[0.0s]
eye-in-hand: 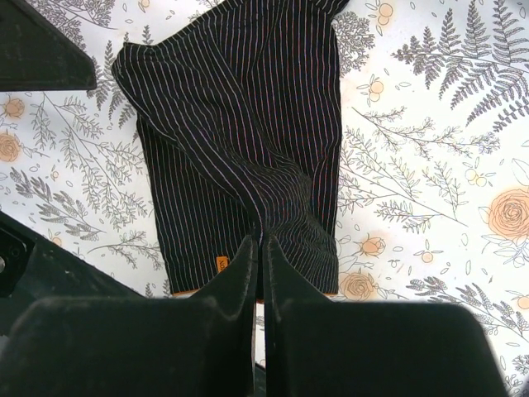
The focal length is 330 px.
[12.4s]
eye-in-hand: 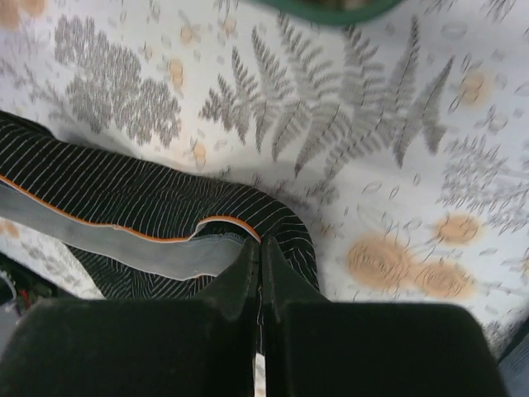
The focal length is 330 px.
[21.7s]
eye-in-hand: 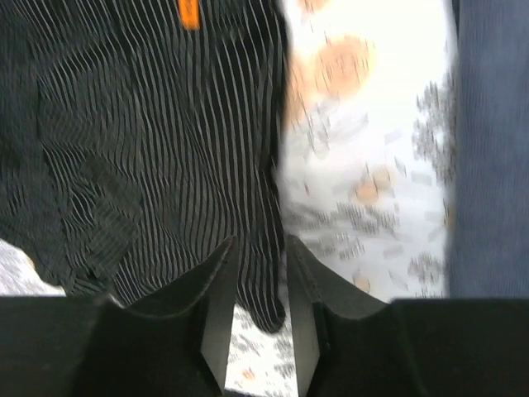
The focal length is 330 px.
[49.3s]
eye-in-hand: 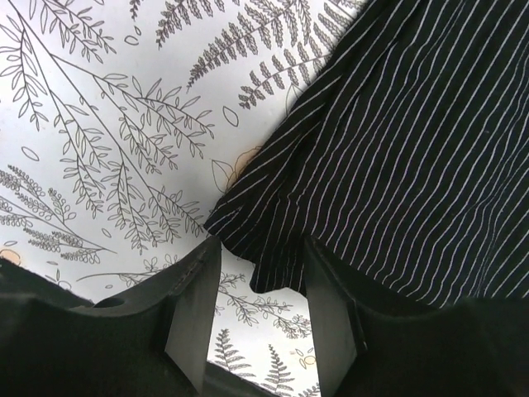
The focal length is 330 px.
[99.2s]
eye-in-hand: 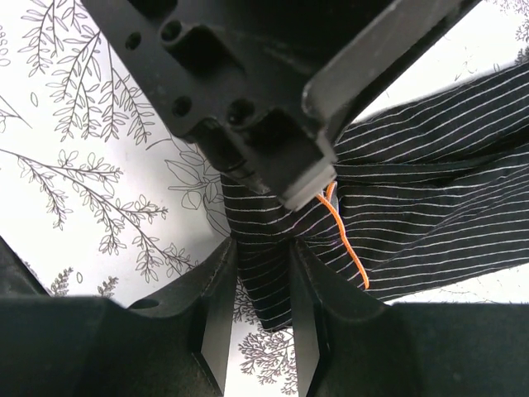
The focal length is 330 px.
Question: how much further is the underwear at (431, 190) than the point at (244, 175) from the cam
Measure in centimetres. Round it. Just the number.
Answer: 8

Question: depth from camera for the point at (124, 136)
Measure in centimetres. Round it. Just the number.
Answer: 14

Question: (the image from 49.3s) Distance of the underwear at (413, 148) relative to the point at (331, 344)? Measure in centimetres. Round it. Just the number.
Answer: 9

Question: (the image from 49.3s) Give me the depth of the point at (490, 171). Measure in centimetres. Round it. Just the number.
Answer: 13

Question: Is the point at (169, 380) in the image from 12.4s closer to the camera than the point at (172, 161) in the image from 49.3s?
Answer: yes

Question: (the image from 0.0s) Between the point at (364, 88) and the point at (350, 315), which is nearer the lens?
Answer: point at (350, 315)

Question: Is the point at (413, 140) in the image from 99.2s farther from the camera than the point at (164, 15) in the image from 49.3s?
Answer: yes

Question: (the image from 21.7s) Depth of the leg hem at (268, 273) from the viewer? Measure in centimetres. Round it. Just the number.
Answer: 21

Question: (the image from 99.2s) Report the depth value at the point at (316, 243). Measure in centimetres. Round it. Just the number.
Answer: 15

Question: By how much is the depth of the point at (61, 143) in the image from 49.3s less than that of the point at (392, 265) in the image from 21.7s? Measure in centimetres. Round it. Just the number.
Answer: 5

